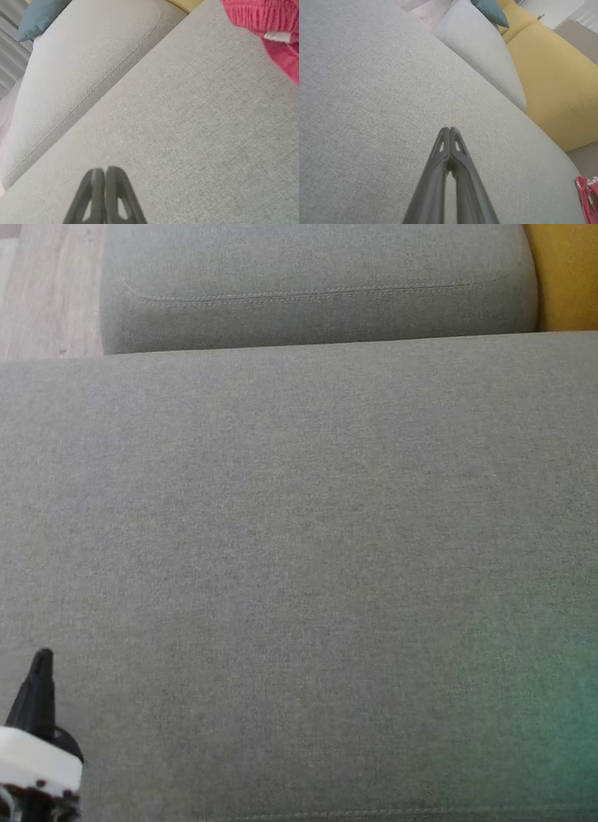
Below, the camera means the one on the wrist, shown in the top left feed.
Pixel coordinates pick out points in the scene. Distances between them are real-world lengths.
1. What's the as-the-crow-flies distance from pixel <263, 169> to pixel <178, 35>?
256 mm
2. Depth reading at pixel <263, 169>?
205 mm
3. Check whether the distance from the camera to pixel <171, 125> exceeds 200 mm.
Yes
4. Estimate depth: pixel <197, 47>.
357 mm
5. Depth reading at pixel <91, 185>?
92 mm
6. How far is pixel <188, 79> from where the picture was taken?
322 mm
